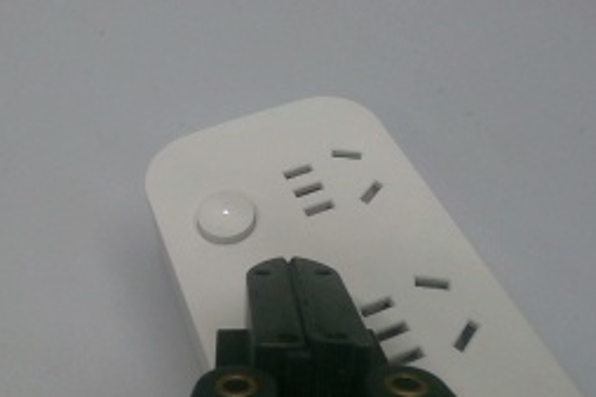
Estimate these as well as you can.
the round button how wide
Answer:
0.6 inches
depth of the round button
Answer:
5.2 inches
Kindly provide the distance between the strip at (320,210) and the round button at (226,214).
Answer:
1.0 inches
